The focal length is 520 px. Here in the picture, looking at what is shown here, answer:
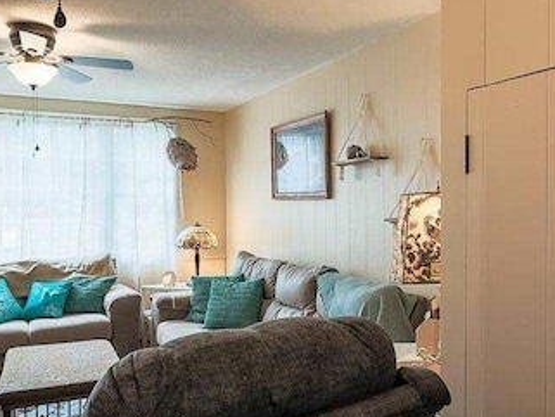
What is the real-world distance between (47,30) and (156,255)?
9.11 feet

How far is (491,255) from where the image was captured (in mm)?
1502

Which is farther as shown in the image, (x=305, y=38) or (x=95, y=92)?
(x=95, y=92)

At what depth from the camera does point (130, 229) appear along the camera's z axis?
513 centimetres

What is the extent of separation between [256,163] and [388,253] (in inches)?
79.5

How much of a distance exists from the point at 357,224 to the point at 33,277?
283cm

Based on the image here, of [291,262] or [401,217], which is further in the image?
[291,262]

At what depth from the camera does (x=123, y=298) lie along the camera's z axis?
4.20 m

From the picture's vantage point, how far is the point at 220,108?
5.47m

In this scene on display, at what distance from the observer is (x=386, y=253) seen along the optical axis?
11.2 ft

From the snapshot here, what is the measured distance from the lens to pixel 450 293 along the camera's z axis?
1.63 metres

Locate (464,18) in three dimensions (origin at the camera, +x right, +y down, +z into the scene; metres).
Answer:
(0.53, -0.54, 1.58)

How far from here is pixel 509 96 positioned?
1.46 metres

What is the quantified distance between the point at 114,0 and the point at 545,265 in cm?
233

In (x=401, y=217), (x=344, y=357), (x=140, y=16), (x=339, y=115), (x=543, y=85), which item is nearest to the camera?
(x=344, y=357)

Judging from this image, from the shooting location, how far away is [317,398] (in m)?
0.98

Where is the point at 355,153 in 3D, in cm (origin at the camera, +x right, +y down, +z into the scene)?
(50, -36, 351)

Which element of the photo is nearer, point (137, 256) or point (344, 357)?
point (344, 357)

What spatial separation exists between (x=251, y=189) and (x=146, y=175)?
1083mm

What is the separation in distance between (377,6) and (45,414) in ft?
9.18

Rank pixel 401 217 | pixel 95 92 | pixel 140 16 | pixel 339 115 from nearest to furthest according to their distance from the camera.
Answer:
pixel 401 217 < pixel 140 16 < pixel 339 115 < pixel 95 92

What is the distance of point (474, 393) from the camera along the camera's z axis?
1541 mm

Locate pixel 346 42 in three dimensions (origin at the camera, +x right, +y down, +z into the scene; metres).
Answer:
(0.44, -1.08, 3.50)
